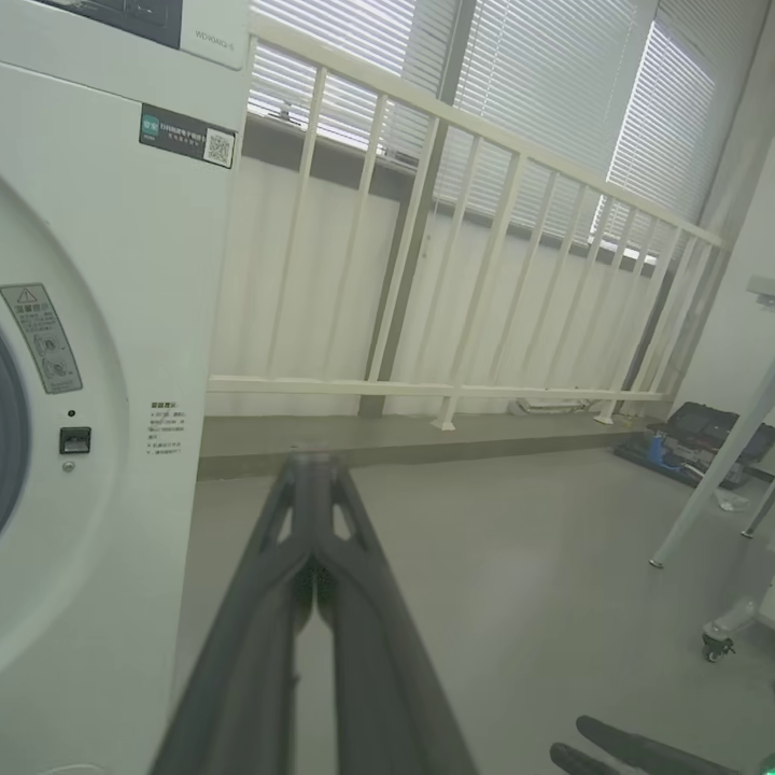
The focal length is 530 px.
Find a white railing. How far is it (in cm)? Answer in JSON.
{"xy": [593, 335], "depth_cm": 208.9}
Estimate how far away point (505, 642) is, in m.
1.001
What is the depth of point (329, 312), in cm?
156.8
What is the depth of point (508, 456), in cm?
195.1
